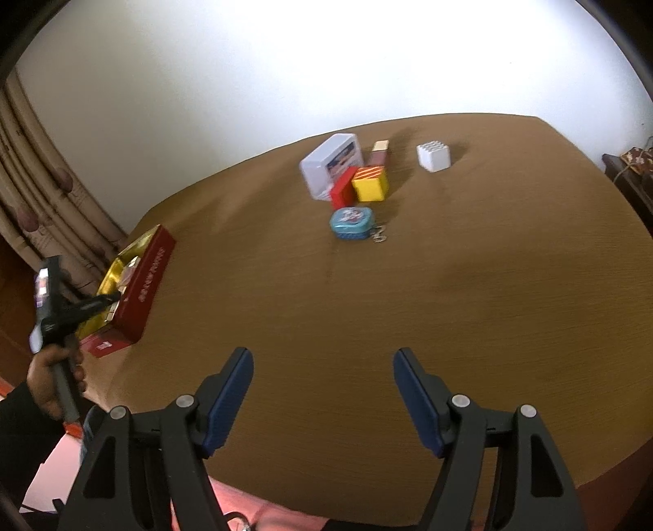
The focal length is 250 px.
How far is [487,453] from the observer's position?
0.104 metres

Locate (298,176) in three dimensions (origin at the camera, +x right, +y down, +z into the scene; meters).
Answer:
(-0.045, -0.169, 0.388)

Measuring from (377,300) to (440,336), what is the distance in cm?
6.0

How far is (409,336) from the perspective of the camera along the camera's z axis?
0.569 feet

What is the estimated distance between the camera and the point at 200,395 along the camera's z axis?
0.235ft

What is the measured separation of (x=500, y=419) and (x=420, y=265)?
15.9 centimetres

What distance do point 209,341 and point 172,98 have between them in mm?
597

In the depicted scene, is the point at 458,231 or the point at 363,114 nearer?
the point at 458,231

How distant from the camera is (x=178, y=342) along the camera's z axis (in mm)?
257

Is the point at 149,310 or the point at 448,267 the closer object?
the point at 448,267

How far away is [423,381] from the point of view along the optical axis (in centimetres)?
8.0

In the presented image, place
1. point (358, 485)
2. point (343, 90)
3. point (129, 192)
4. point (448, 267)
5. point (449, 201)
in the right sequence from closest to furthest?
point (358, 485)
point (448, 267)
point (449, 201)
point (343, 90)
point (129, 192)

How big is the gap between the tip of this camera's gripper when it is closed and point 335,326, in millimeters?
72

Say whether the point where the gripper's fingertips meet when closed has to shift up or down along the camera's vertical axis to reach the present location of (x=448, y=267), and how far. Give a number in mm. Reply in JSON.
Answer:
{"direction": "up", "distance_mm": 46}

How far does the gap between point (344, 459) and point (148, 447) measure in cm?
12.4

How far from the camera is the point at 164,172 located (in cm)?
59.5

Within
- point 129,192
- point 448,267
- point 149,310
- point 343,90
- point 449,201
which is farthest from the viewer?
point 129,192

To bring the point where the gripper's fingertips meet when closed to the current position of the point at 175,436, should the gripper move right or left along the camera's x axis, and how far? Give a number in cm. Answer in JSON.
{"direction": "left", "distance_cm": 4.4}

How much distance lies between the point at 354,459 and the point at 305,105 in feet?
1.869

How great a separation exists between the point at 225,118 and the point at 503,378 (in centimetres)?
66.0

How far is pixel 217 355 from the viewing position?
22.5 centimetres

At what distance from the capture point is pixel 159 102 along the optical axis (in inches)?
16.28

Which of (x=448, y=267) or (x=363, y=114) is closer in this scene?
(x=448, y=267)

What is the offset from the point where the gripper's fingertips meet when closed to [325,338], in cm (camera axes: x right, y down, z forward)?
(-0.1, 1.1, 6.8)

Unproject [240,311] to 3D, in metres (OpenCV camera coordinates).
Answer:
(-0.090, 0.034, 0.250)

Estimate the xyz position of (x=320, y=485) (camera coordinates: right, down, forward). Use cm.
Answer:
(-0.4, 13.8, 12.7)

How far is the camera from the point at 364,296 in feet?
0.683
